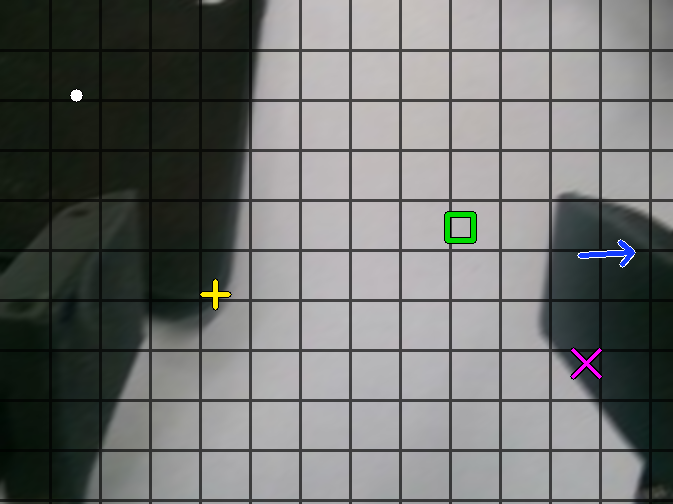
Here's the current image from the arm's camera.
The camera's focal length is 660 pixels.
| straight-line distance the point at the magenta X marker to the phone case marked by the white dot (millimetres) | 133 |
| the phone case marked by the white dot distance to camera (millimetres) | 161 |
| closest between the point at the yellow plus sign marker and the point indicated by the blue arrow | point indicated by the blue arrow |
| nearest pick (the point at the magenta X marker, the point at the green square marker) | point at the magenta X marker |
